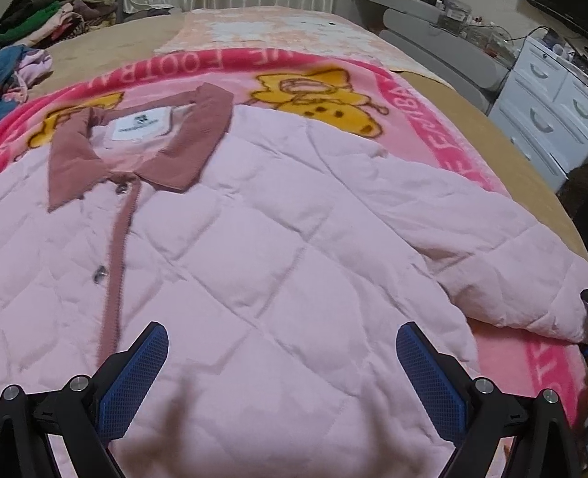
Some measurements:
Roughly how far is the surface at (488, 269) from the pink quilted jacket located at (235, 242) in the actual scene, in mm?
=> 201
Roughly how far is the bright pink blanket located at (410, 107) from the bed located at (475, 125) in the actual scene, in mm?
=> 191
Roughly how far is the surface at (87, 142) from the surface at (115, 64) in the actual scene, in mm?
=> 507
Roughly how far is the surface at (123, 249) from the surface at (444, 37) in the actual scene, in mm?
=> 1820
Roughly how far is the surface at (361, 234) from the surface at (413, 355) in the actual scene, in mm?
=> 123
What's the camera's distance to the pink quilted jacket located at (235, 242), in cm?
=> 20.1
